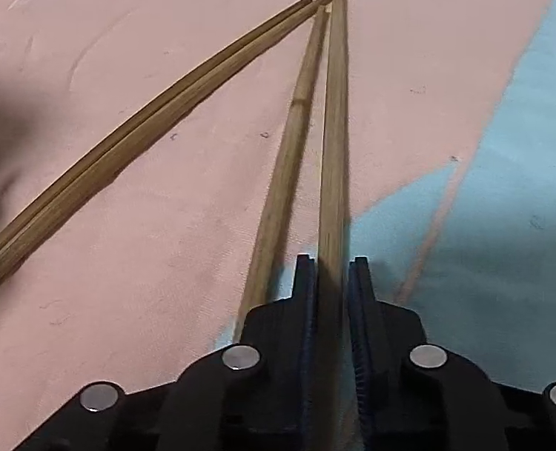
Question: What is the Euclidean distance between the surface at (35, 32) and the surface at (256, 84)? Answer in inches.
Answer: Approximately 6.1in.

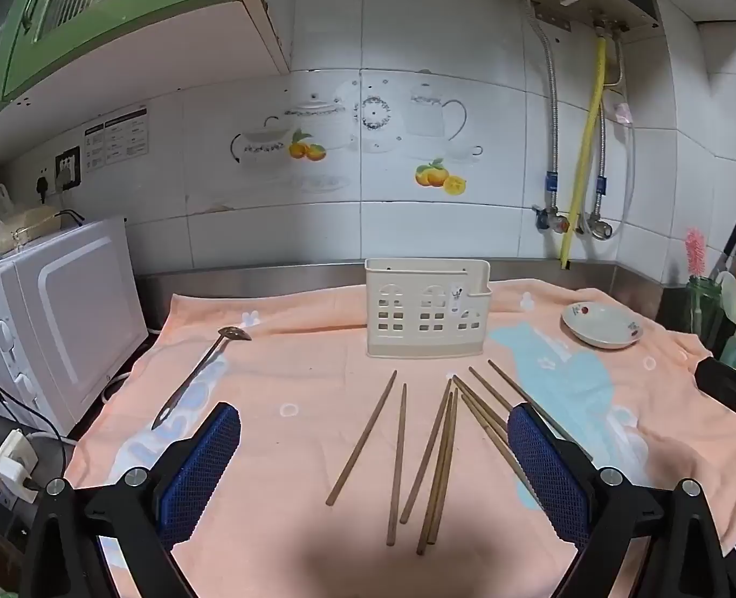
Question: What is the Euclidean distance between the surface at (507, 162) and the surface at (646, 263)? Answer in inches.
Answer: Approximately 16.6in.

